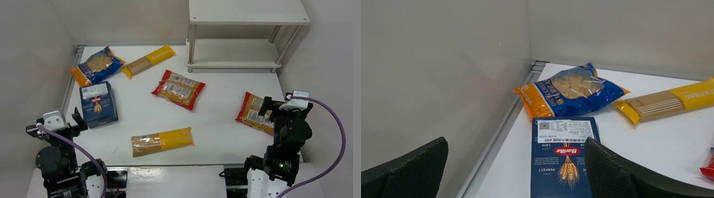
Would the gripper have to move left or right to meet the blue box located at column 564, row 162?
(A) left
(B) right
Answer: B
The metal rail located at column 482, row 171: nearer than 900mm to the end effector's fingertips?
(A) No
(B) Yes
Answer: B
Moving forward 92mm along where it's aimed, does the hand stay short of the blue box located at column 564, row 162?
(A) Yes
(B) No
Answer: A
